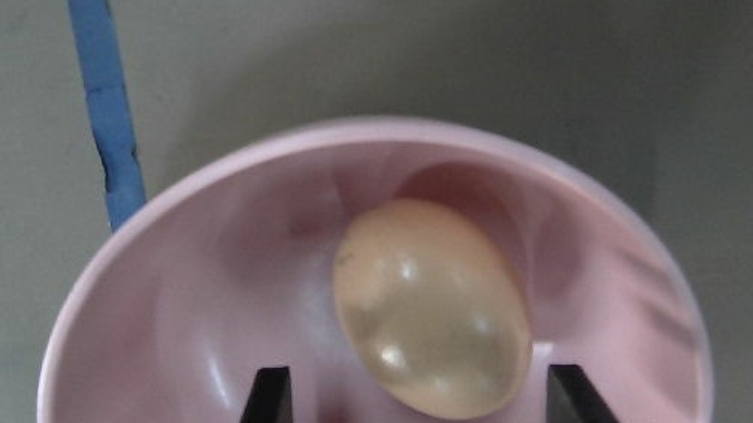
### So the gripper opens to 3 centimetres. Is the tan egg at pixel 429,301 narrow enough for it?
no

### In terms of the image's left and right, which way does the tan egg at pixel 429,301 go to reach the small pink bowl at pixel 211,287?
left

